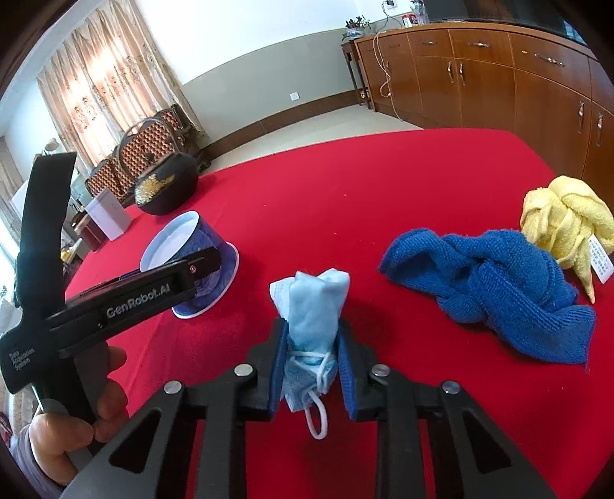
Question: Figure out whether the crumpled light-blue face mask located at (x=315, y=323) or the spot at pixel (x=273, y=276) is nearer the camera.
Answer: That would be the crumpled light-blue face mask located at (x=315, y=323).

Question: Not the pixel distance, the real one: how far is the crumpled light-blue face mask located at (x=315, y=323) from the blue towel located at (x=495, y=288)? (in inches)
Answer: It's about 3.3 in.

Question: How far is the blue towel located at (x=495, y=288) from me, looking through this camera? (in inches)
Answer: Around 3.1 in.

Question: Which one is closer up, the spot at pixel (x=288, y=414) or the spot at pixel (x=145, y=365)?
Answer: The spot at pixel (x=288, y=414) is closer.

Question: The spot at pixel (x=292, y=124) is how far from the camera? (in inches)
Answer: Depth: 89.1 in.

Question: Camera distance of the spot at pixel (x=285, y=322)? (in inches)
Answer: Roughly 4.4 in from the viewpoint.

Question: i need the depth for the spot at pixel (x=289, y=443)
(in inches)
Answer: It's 3.9 in away.

Question: Given 8 in, is the spot at pixel (x=411, y=236) nearer the camera than that? Reply YES or NO.
Answer: YES

